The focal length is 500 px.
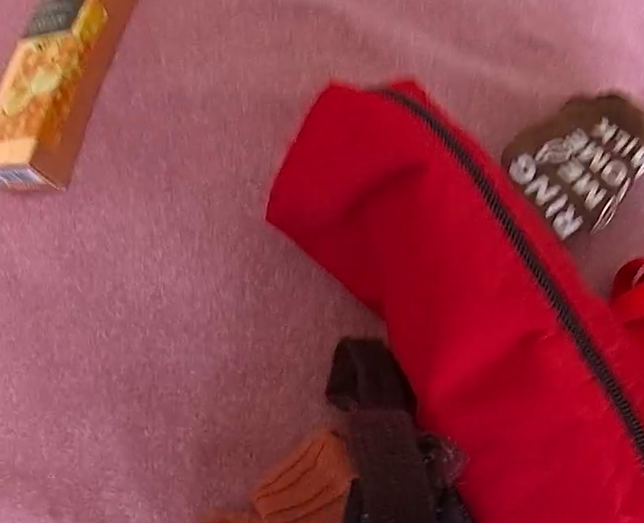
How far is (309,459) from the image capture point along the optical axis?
0.457 ft

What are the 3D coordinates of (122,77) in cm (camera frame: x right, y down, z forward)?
(-9.3, -8.8, 20.6)

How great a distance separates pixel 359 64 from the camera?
0.207 meters

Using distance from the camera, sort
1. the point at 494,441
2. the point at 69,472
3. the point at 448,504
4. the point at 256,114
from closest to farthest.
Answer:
1. the point at 448,504
2. the point at 494,441
3. the point at 69,472
4. the point at 256,114

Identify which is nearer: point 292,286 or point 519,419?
point 519,419

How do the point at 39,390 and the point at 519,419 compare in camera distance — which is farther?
the point at 39,390

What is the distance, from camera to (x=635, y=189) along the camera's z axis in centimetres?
19.7

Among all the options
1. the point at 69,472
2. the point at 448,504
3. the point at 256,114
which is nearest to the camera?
the point at 448,504

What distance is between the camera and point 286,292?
0.181 m

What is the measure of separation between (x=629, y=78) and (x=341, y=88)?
17.8cm

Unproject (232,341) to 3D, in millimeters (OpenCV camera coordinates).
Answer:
(-33, 28, 176)

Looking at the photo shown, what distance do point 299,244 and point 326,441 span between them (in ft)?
0.226

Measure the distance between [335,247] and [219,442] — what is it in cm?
8.0

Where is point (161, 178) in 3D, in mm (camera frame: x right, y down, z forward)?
(-65, -35, 193)

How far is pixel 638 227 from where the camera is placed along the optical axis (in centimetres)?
19.2

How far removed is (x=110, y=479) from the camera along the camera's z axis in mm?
162

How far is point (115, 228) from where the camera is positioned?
0.188 m

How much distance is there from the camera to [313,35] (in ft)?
0.692

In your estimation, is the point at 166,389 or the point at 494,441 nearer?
the point at 494,441

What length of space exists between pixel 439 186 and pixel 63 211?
0.501ft

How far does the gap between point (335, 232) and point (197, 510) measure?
0.109m

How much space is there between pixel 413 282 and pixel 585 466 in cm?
6.8

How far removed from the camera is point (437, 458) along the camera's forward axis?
0.349 ft
